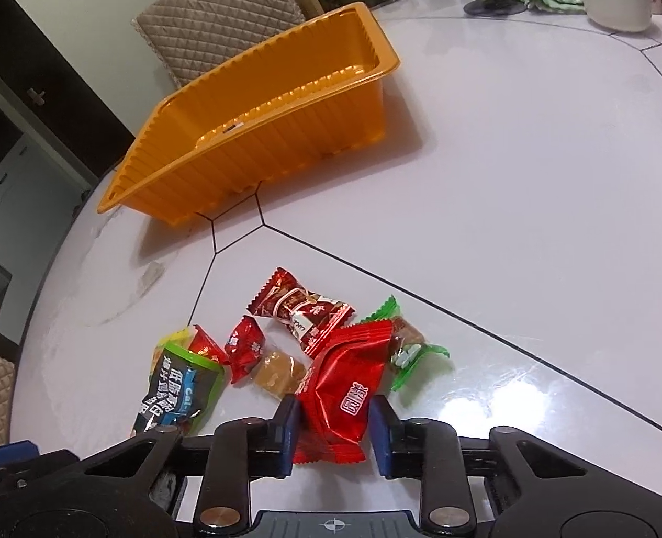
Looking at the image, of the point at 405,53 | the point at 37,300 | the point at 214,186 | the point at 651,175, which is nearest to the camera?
the point at 651,175

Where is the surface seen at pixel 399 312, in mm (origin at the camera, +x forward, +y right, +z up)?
(192, 34, -21)

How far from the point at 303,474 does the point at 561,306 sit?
15.0 centimetres

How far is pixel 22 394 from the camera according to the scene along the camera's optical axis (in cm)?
33.6

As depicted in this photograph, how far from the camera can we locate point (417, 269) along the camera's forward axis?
21.1 cm

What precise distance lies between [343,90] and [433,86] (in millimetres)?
127

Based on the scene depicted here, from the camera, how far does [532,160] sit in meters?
0.22

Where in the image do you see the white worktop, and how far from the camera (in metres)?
[518, 210], 0.205 metres

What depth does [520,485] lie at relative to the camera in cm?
5.8

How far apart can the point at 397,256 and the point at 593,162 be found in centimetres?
14.4

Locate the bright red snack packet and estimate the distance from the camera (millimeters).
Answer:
[343, 393], 158 millimeters

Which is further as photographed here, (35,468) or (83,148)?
(83,148)

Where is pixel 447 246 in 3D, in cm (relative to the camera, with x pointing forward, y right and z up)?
(21.2, 6.5, 1.3)

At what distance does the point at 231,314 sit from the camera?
0.826ft

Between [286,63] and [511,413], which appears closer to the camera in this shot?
[511,413]

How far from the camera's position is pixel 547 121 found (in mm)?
237

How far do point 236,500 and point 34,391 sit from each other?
0.42 m

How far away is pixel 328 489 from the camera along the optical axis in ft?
0.53

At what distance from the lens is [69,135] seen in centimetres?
249.7
